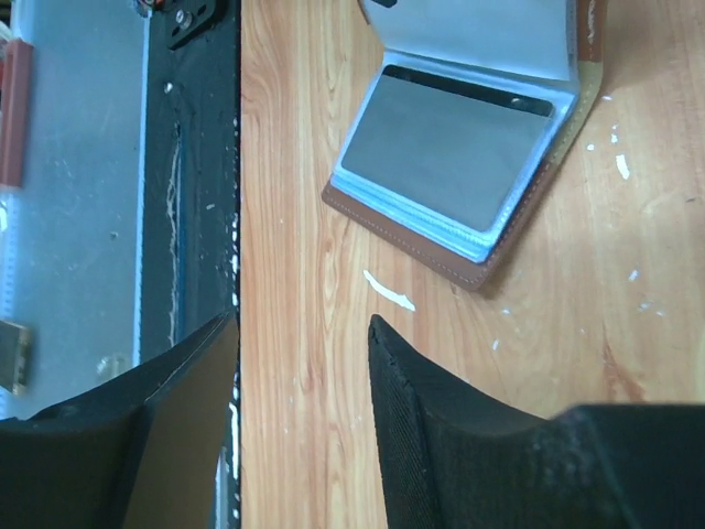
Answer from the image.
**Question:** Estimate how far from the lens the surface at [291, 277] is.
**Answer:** 27.0 cm

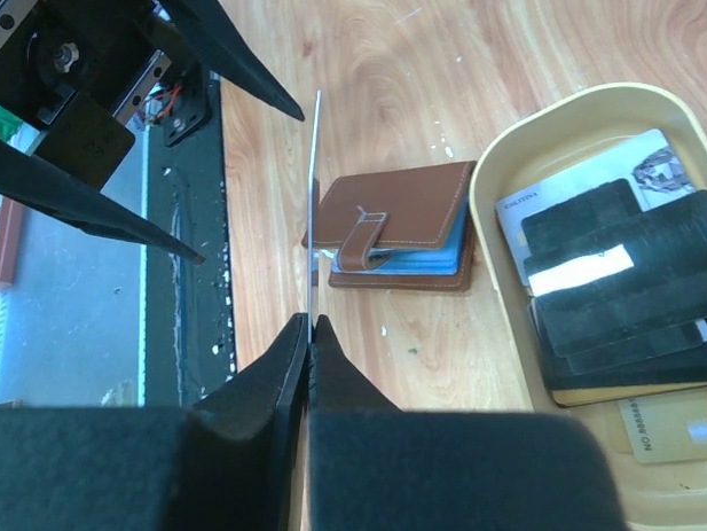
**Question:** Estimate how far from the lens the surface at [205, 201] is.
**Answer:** 47.8 cm

